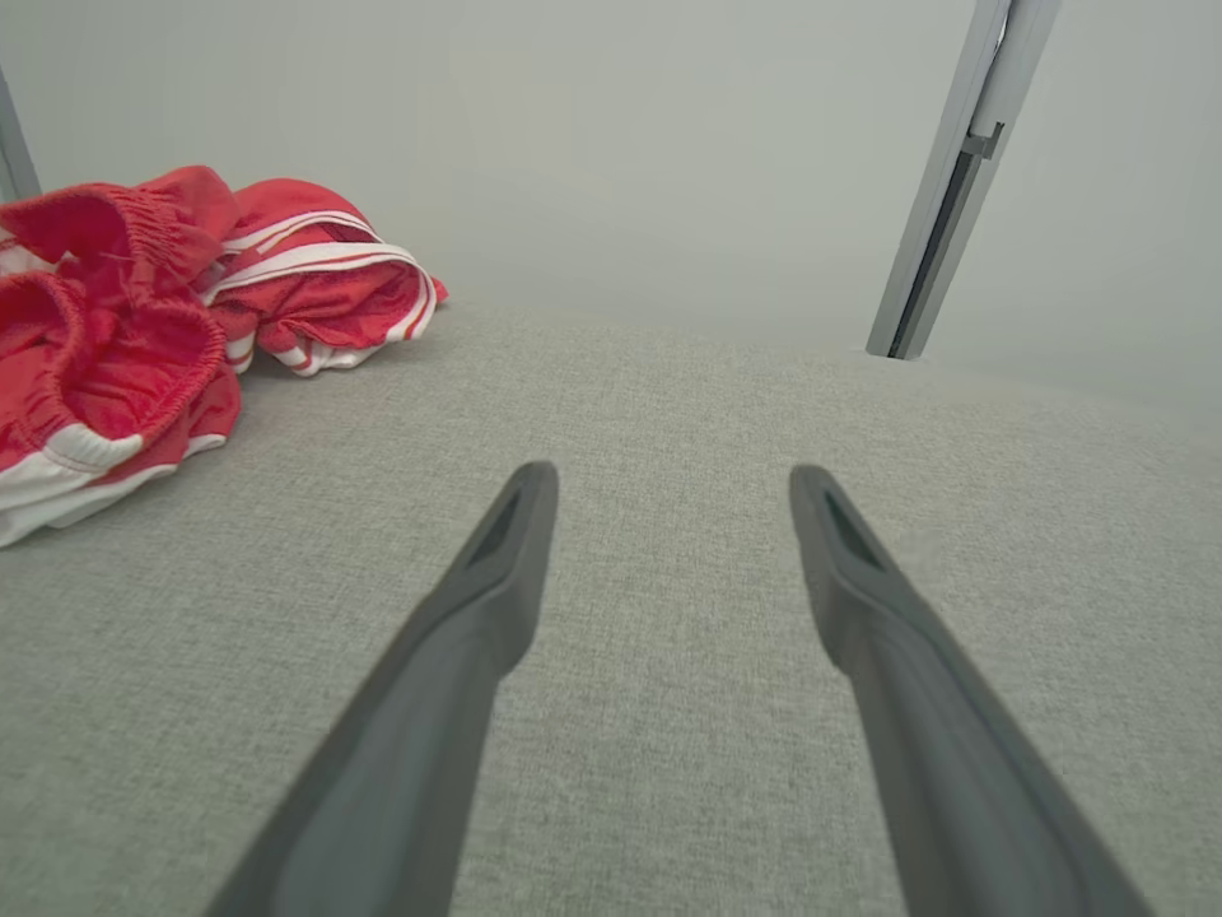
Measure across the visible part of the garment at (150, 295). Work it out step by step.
Physical size ≈ 10.7 cm
Opposite edges: (127, 186), (186, 458)
Size in the image = √((186 - 127)² + (458 - 186)²) = 278 px
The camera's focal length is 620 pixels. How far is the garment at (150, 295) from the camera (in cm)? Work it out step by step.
Distance from the camera = focal length · physical size / size in the image = 620 · 10.7 / 278 = 23.9 cm
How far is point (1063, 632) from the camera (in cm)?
22.8
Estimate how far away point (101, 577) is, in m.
0.201
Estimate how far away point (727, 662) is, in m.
0.201
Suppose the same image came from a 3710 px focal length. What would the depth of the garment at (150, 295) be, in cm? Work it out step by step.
Distance from the camera = focal length · physical size / size in the image = 3710 · 10.7 / 278 = 142.8 cm
